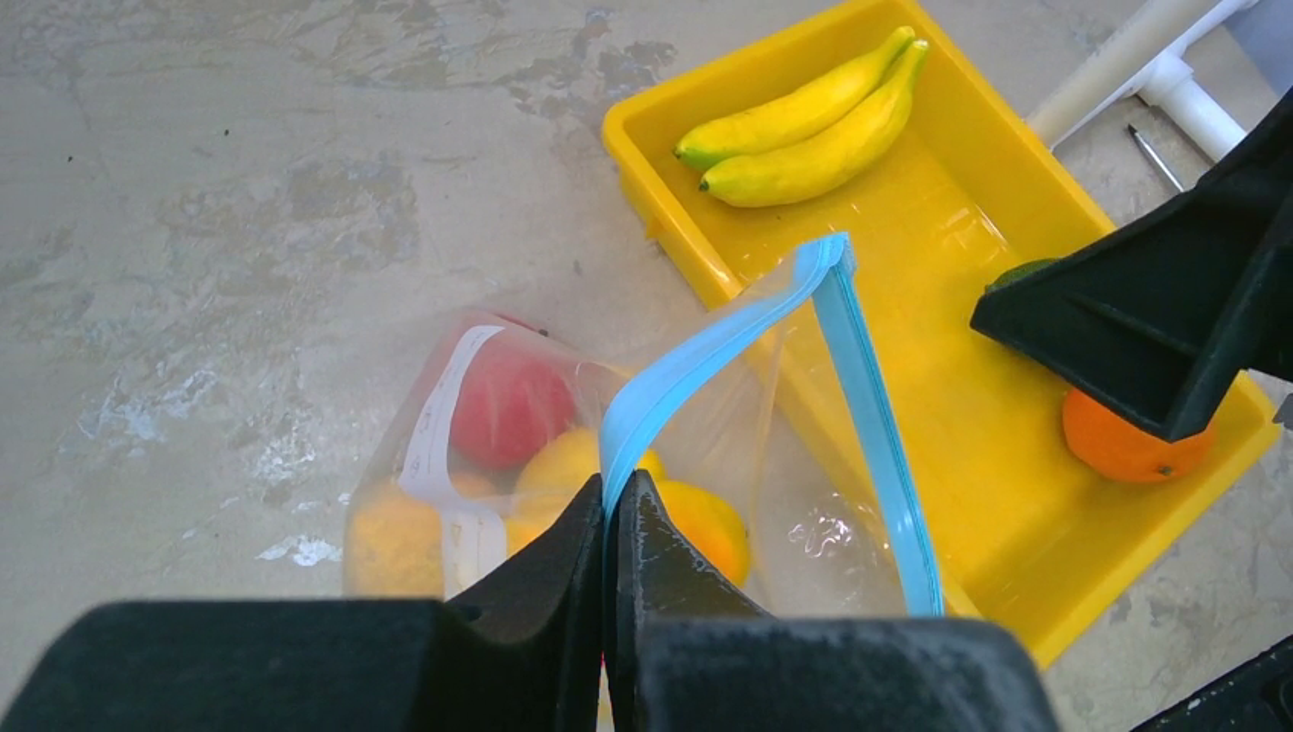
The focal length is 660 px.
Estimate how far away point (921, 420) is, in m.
0.410
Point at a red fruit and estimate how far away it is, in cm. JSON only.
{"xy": [514, 412], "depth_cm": 33.0}
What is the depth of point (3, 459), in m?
0.327
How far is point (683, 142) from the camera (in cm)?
39.3
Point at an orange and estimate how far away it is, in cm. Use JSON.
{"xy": [1129, 456], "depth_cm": 36.9}
